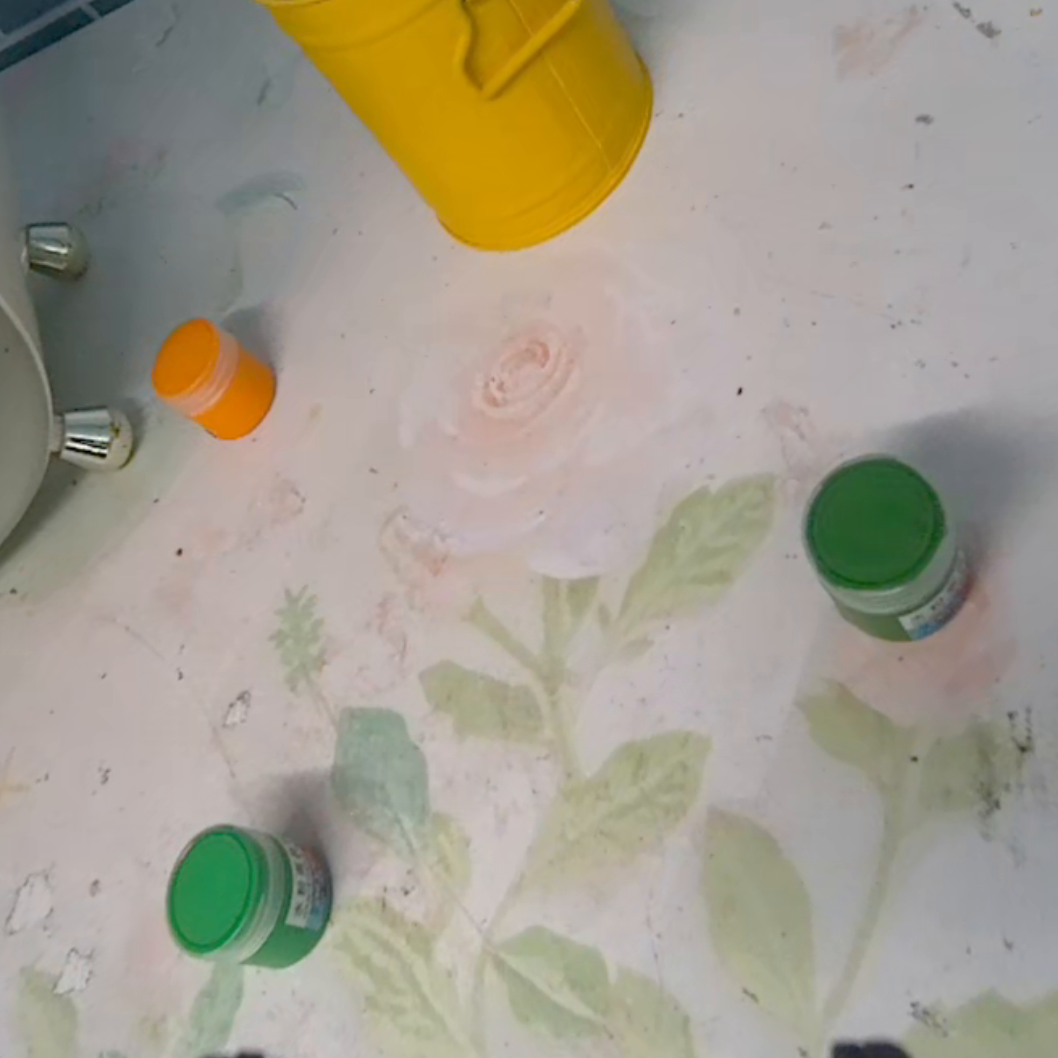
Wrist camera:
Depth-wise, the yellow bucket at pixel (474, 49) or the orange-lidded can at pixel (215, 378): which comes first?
yellow bucket
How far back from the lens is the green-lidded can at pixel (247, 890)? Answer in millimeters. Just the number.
300
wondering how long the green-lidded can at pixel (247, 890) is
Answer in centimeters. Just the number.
4.6
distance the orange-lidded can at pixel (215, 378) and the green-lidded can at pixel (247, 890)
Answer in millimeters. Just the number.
180
